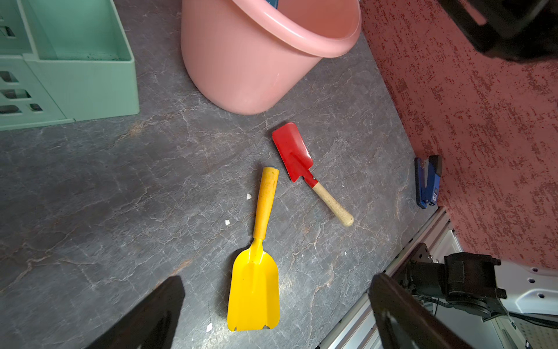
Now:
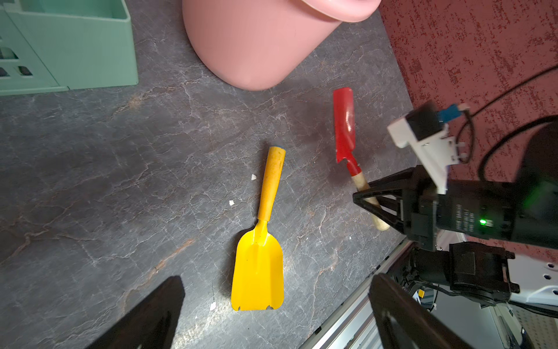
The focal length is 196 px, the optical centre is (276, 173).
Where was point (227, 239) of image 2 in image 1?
[223, 258]
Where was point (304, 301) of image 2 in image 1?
[301, 320]
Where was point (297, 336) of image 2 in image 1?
out of view
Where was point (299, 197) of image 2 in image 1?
[293, 214]
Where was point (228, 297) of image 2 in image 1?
[225, 317]
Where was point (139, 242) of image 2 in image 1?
[137, 264]
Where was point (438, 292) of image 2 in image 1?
[437, 306]
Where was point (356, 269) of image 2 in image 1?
[352, 285]
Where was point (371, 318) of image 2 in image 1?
[371, 333]
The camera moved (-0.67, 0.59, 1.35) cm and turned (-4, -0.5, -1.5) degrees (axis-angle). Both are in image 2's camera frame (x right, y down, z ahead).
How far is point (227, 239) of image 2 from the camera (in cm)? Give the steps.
In image 1: (223, 258)
Lens distortion: small
Without the rotation = (223, 258) rotated by (4, 0.5, 1.5) degrees = (224, 241)
Disparity in x = 224 - 227 = -3 px, too small to triangulate
Depth by eye ≈ 25.5 cm
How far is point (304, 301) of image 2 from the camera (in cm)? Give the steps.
In image 1: (301, 320)
Lens distortion: small, but non-square pixels can throw off triangulation
Depth by eye ≈ 29.4 cm
